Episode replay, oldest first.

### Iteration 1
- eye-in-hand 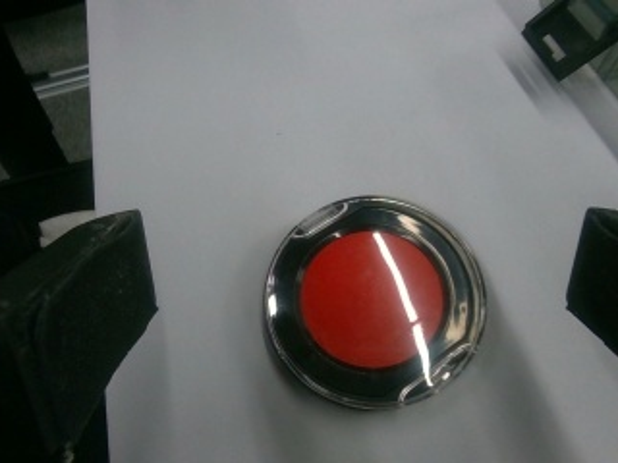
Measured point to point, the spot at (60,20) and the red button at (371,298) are 139.4 cm apart.
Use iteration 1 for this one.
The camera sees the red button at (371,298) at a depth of 11.7 cm.
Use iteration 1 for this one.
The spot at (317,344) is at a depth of 11.3 cm.

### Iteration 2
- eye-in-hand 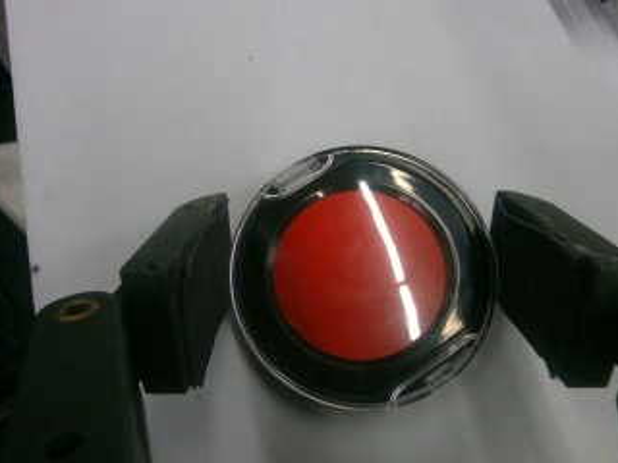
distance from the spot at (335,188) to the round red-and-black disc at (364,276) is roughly 2.0 cm
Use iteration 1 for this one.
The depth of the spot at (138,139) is 15.9 cm.

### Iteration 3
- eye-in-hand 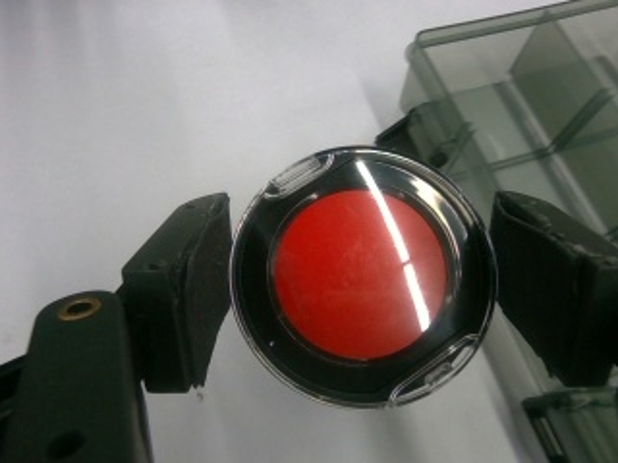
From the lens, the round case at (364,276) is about 8.3 cm away.

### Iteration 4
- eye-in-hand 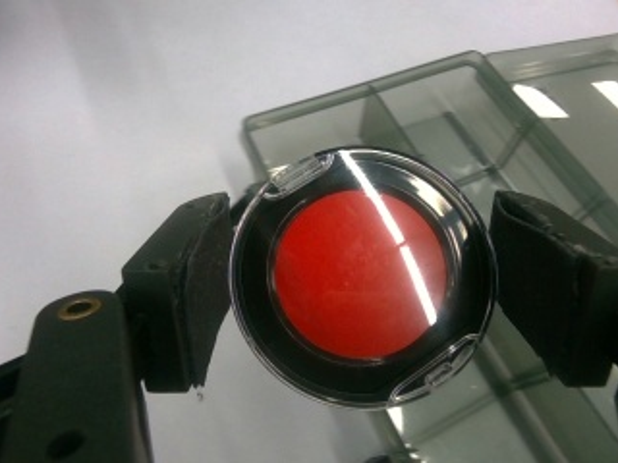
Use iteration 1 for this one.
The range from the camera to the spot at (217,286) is 13.0 cm.
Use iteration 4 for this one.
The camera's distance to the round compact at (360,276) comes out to 8.4 cm.
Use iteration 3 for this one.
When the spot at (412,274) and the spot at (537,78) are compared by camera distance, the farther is the spot at (537,78).
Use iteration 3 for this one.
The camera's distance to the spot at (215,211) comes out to 9.3 cm.
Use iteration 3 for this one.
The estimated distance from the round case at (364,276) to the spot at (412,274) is 1.0 cm.
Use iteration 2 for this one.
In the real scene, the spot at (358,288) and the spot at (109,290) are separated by 6.2 cm, point to point.
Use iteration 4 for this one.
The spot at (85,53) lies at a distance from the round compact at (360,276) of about 25.8 cm.
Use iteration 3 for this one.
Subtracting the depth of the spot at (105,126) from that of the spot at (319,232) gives -11.2 cm.
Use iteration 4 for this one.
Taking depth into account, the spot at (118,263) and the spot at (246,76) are 13.3 cm apart.
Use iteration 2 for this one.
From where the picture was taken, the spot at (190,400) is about 9.6 cm away.
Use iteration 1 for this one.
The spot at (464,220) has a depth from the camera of 13.2 cm.
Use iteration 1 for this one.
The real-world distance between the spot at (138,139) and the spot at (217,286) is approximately 6.9 cm.
